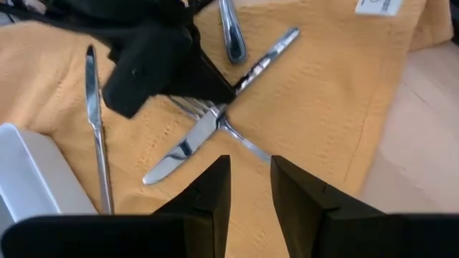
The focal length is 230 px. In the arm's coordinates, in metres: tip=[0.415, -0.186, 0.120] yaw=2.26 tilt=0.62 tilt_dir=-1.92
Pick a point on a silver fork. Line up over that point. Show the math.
Silver fork: pixel (195, 107)
Where the gripper would land: (283, 167)
Offset right in the image ≈ -0.087 m
Offset up in the image ≈ 0.063 m
Image right, in the arm's axes = (cos(yaw), sin(yaw)) = (cos(2.26), sin(2.26)) = (-0.636, 0.772)
Image up, in the arm's axes = (-sin(yaw), cos(yaw)) = (-0.772, -0.636)
Move = offset right × image right + offset up × image up = -0.087 × (-0.636, 0.772) + 0.063 × (-0.772, -0.636) = (0.007, -0.107) m
New position = tip + move = (0.415, -0.186) + (0.007, -0.107) = (0.422, -0.293) m
Length of the move = √(0.007² + (-0.107)²) = 0.107 m
Lined up to begin with (within 0.02 m)? 0.107 ≥ 0.02, so no
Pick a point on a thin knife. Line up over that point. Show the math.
Thin knife: pixel (93, 97)
Where the gripper would land: (283, 167)
Offset right in the image ≈ -0.226 m
Offset up in the image ≈ 0.085 m
Image right, in the arm's axes = (cos(yaw), sin(yaw)) = (cos(2.26), sin(2.26)) = (-0.636, 0.772)
Image up, in the arm's axes = (-sin(yaw), cos(yaw)) = (-0.772, -0.636)
Move = offset right × image right + offset up × image up = -0.226 × (-0.636, 0.772) + 0.085 × (-0.772, -0.636) = (0.078, -0.229) m
New position = tip + move = (0.415, -0.186) + (0.078, -0.229) = (0.493, -0.415) m
Length of the move = √(0.078² + (-0.229)²) = 0.242 m
Lined up to begin with (within 0.02 m)? 0.242 ≥ 0.02, so no
